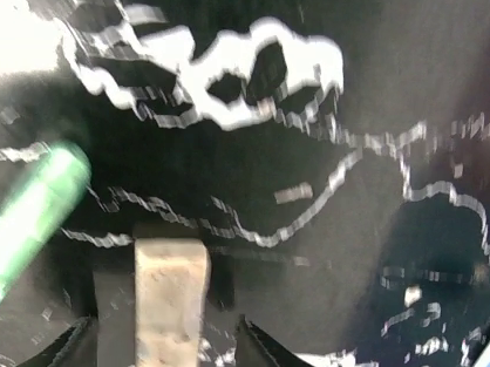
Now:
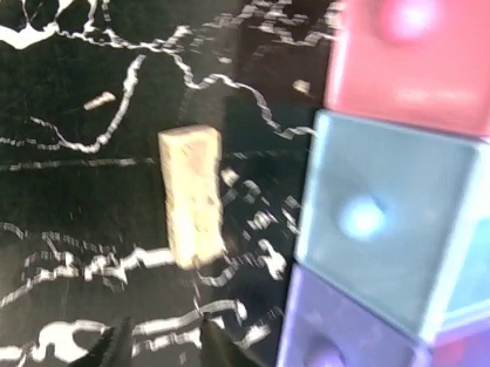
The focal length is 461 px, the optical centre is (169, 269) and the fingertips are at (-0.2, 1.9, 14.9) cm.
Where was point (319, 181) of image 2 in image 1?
out of view
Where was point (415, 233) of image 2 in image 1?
out of view
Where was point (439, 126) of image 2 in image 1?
out of view
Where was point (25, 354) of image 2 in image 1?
out of view
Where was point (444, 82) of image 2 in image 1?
out of view
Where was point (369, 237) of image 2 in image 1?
out of view
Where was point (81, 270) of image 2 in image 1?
[213, 357]
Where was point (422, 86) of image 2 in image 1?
out of view
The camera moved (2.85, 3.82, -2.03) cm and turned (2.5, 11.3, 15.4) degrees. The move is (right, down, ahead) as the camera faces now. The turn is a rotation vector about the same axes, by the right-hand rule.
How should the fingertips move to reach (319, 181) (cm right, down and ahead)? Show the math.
In image 1: out of view, so can't triangulate
Estimated depth ≈ 21.1 cm
Right of the camera = (x − centre x) × depth ÷ focal length = (319 − 169) × 21.1 ÷ 461 = 6.9 cm
Down from the camera = (y − centre y) × depth ÷ focal length = (181 − 269) × 21.1 ÷ 461 = -4.0 cm
Offset = (right, down, depth) − fingertips = (6.9, -4.0, 21.1) − (-0.2, 1.9, 14.9) = (7.1, -5.9, 6.2) cm
Between the fingers? no
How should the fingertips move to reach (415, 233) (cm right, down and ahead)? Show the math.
In image 1: out of view, so can't triangulate
Estimated depth ≈ 16.9 cm
Right of the camera = (x − centre x) × depth ÷ focal length = (415 − 169) × 16.9 ÷ 461 = 9.0 cm
Down from the camera = (y − centre y) × depth ÷ focal length = (233 − 269) × 16.9 ÷ 461 = -1.3 cm
Offset = (right, down, depth) − fingertips = (9.0, -1.3, 16.9) − (-0.2, 1.9, 14.9) = (9.2, -3.2, 2.0) cm
Between the fingers? no
